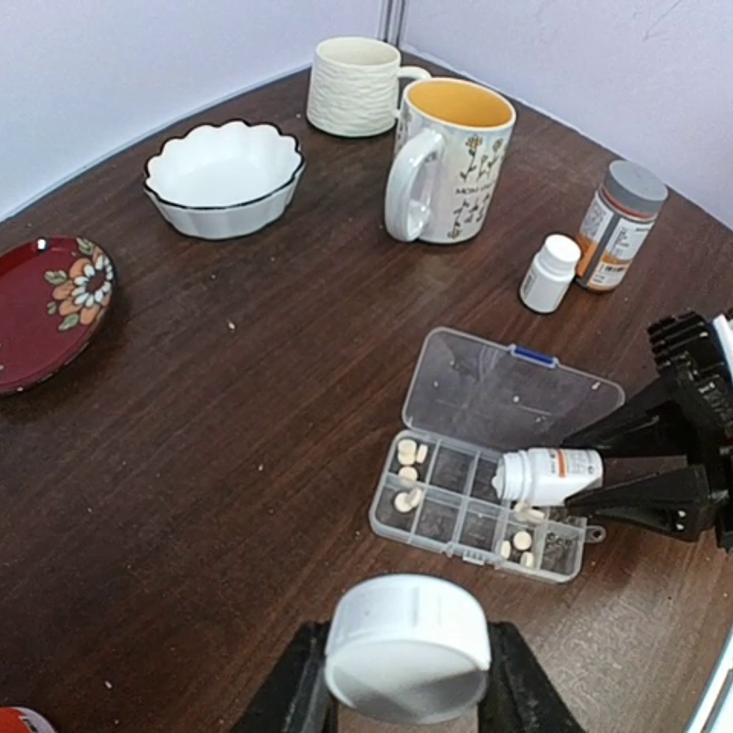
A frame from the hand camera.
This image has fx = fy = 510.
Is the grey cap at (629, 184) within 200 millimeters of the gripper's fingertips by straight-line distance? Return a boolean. false
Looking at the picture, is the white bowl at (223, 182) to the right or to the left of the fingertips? left
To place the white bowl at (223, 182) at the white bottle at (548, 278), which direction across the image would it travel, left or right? right
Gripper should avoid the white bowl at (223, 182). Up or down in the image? down
